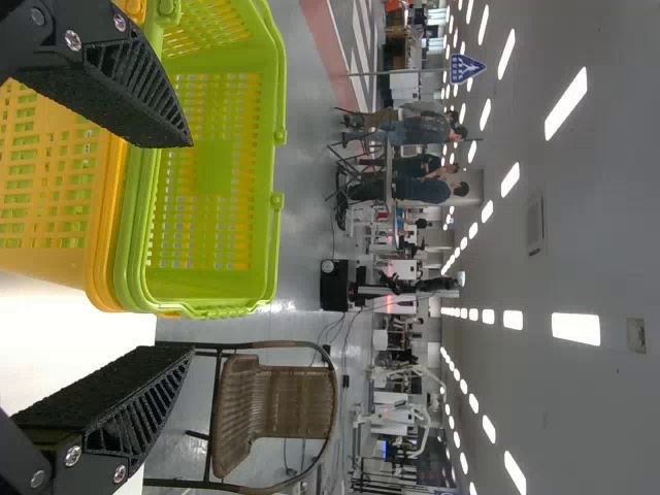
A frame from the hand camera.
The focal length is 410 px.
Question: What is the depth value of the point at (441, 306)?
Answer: 939cm

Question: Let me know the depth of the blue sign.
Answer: 584cm

